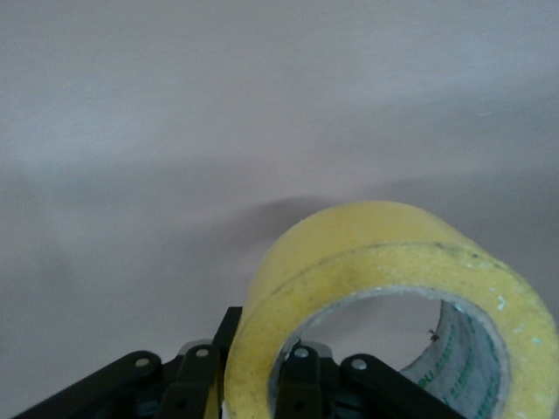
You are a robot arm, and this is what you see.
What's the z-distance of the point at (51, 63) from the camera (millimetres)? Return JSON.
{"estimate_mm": 196}
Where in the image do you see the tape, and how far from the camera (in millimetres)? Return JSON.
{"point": [383, 288], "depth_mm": 102}
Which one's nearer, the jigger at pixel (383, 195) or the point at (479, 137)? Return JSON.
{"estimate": null}
